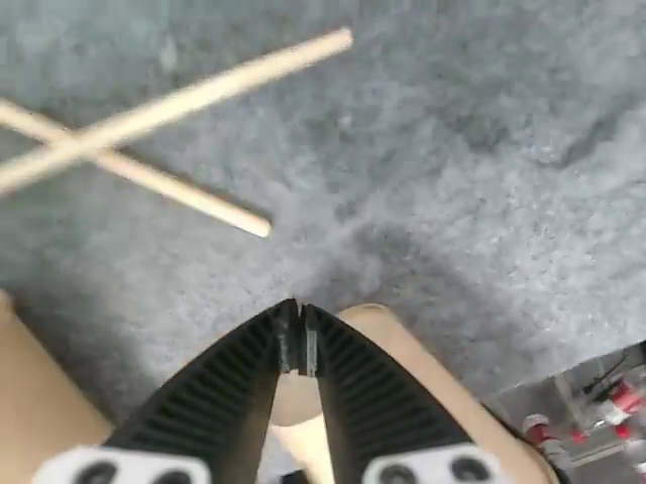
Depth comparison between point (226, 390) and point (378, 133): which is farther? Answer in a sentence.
I'd go with point (378, 133).
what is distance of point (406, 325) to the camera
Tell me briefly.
About 17.4 cm.
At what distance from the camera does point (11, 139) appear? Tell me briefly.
Roughly 14.5 cm from the viewpoint.
